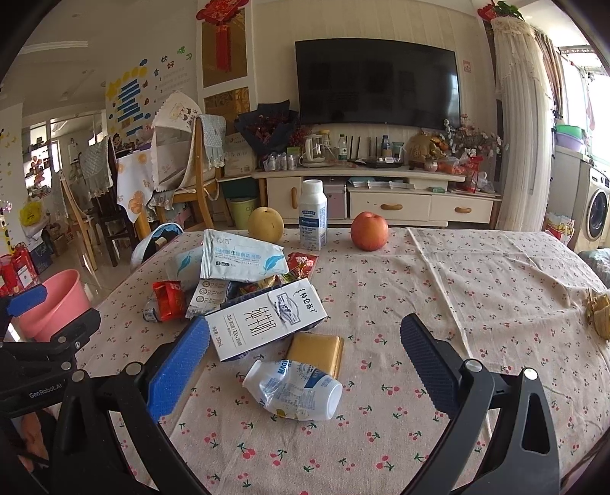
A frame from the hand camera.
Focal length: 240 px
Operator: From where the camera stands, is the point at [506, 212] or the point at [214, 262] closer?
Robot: point at [214, 262]
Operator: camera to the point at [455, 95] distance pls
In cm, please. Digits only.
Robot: 119.0
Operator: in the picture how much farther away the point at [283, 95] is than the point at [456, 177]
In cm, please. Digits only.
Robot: 19.5
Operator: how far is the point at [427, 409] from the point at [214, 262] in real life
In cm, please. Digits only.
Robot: 30.9
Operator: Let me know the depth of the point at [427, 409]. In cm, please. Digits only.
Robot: 16.7
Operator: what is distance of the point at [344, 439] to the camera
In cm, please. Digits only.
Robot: 15.6
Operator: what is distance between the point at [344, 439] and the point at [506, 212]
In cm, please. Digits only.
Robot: 182.4
